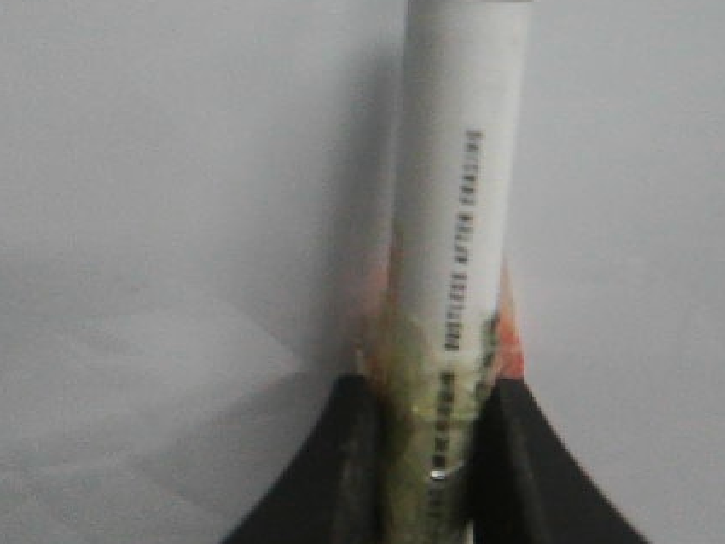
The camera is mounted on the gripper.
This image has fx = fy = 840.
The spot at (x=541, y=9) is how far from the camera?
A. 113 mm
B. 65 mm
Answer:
A
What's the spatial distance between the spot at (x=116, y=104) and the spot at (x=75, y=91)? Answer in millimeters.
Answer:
5 mm.
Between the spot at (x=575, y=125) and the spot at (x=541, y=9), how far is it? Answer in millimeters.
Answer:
19 mm.
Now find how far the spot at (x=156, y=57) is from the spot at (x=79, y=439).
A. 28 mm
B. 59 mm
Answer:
B
